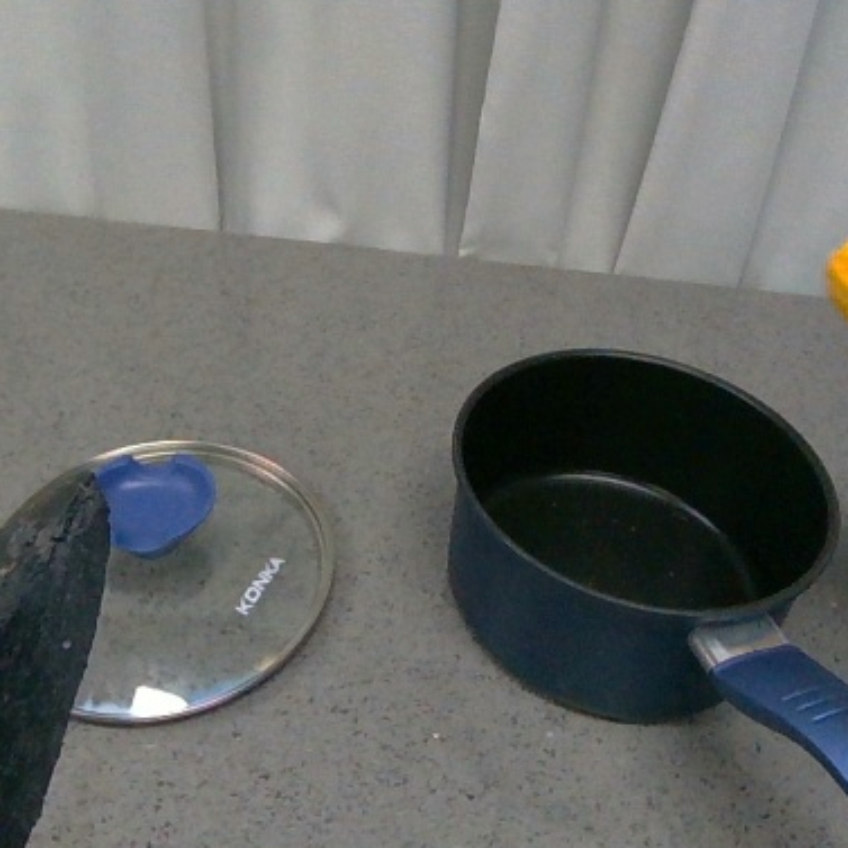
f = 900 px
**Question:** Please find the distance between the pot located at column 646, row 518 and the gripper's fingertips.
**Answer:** The distance from the fingertips to the pot is 41.1 cm.

